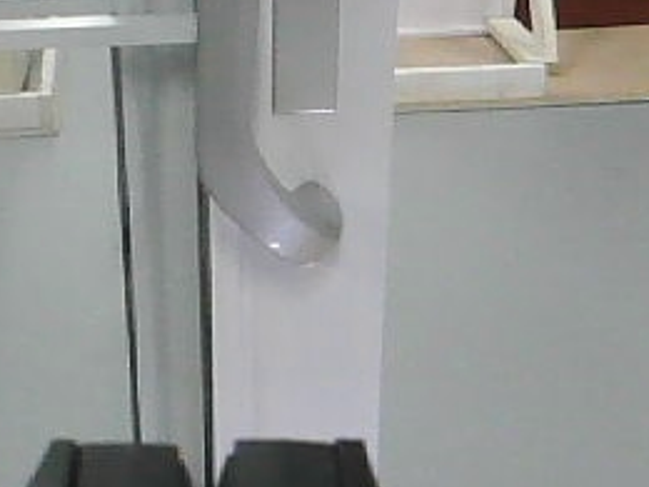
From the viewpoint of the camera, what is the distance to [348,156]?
54.9 centimetres

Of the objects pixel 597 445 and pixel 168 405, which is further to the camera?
pixel 597 445

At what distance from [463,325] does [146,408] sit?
1.24 metres

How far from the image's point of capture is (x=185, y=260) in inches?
24.00

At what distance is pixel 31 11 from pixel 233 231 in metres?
0.13

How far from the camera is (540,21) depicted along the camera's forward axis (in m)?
2.91

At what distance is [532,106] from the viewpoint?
274.9 cm

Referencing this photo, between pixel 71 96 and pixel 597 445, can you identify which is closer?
pixel 71 96

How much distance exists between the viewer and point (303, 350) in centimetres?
55.5

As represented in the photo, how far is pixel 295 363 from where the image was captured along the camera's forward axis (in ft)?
1.85

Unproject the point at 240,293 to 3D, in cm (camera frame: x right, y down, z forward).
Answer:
(-3.9, 2.4, 57.3)

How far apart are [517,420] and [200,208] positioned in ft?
3.77

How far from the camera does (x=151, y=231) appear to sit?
60.8 cm

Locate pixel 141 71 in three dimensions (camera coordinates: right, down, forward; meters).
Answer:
(-0.082, -0.077, 0.544)

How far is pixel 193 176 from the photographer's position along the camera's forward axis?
0.58 meters

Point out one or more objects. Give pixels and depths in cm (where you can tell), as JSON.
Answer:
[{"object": "transparent door", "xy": [303, 320]}, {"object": "grey curved pull handle", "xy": [253, 143], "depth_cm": 53.7}]

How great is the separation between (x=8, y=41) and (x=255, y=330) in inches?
6.73
